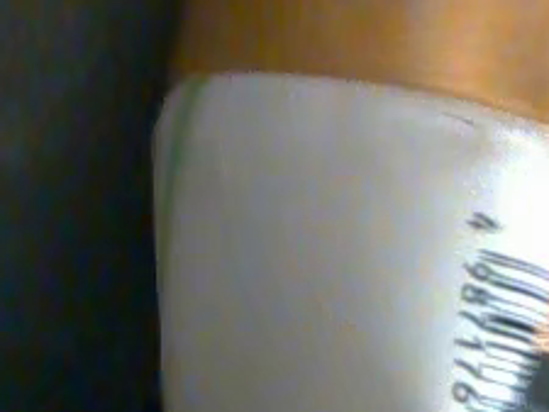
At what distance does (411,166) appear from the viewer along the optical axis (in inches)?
2.42

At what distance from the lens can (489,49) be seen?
62 millimetres

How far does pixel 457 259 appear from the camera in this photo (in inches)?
2.46

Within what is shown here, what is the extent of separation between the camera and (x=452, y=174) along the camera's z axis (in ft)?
0.202

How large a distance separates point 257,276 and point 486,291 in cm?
1.9

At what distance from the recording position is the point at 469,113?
6.2 cm

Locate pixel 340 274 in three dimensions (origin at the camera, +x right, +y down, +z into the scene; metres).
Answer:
(0.005, 0.005, 0.063)

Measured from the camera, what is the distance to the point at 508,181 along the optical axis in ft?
0.206

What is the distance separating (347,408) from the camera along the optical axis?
0.208 ft

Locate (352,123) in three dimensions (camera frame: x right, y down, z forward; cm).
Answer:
(0.6, -0.7, 6.2)

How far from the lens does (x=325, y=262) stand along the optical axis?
0.063 metres

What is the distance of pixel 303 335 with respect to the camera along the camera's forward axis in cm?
6.4

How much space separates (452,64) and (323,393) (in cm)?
2.8

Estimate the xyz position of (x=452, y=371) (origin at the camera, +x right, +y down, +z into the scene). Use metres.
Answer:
(0.014, 0.013, 0.063)
